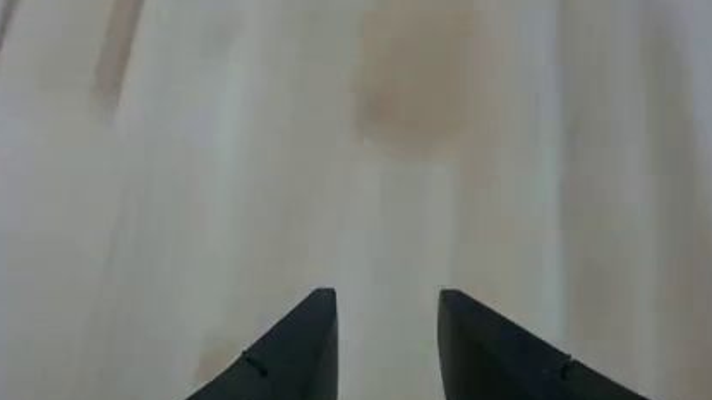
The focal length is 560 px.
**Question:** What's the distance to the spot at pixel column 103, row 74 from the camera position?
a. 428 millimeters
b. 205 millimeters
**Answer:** b

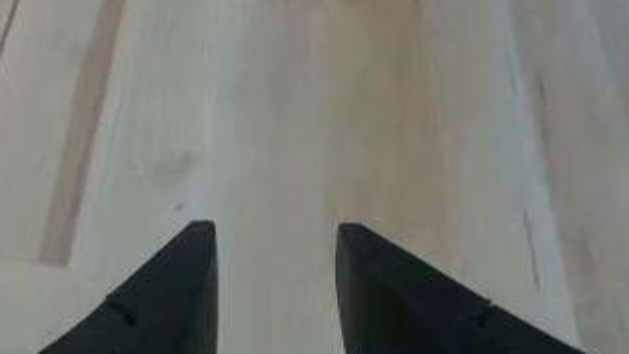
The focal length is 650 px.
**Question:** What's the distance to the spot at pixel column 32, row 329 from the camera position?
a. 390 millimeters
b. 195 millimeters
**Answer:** b

